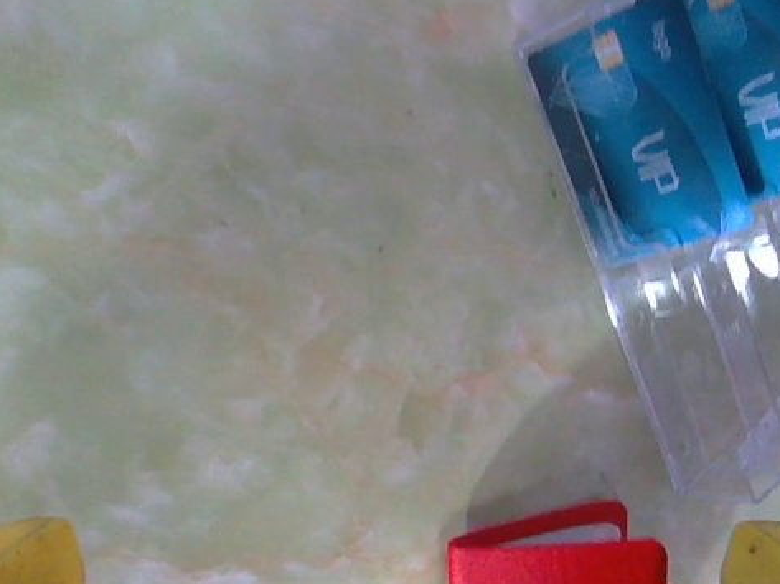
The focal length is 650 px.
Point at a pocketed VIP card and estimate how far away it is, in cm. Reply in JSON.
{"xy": [625, 91], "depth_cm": 22.7}
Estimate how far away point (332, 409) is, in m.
0.199
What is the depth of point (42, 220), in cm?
16.2
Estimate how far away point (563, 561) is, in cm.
21.6
